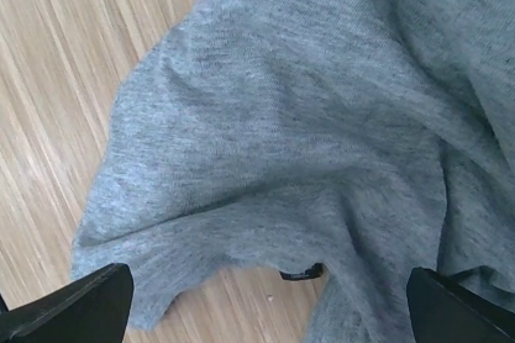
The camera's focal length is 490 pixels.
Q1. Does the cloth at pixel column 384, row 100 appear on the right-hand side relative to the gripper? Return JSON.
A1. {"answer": true}

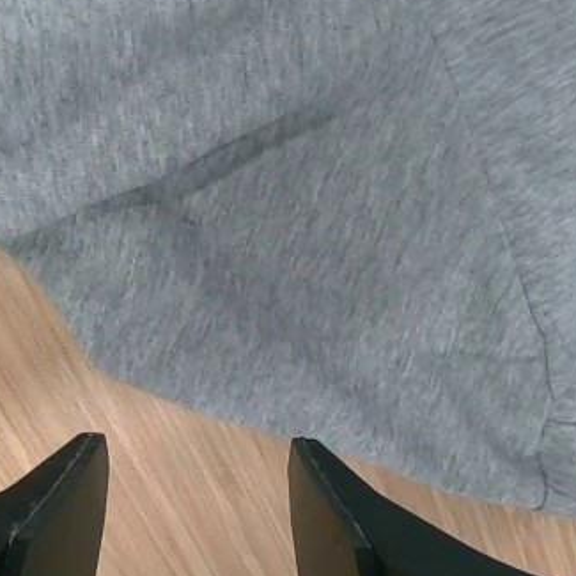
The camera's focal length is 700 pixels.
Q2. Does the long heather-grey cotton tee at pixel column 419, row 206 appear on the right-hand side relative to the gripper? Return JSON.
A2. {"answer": true}

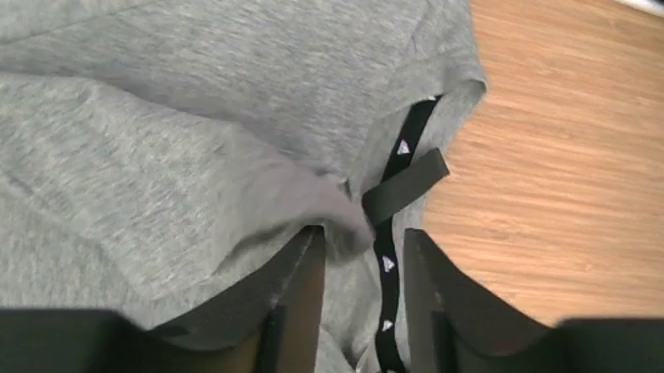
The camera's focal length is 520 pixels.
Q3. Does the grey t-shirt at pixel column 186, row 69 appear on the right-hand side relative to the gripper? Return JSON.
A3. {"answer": false}

